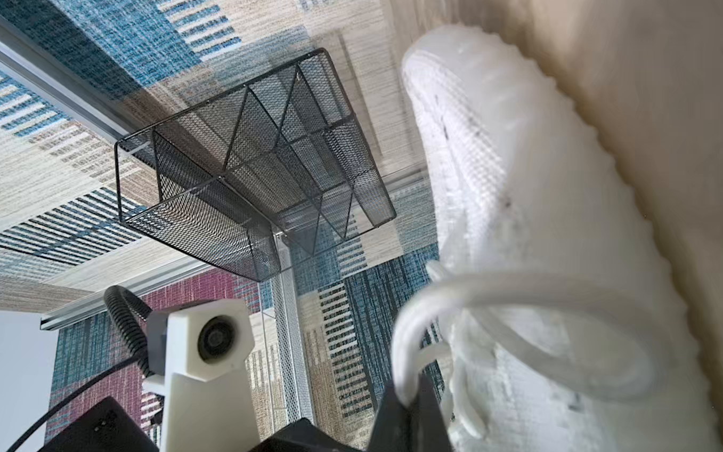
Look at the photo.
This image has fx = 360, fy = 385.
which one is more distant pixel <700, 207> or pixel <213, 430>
pixel <213, 430>
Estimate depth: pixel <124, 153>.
527 mm
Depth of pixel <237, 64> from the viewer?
513 mm
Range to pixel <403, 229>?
819 mm
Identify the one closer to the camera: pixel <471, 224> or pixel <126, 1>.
pixel <471, 224>
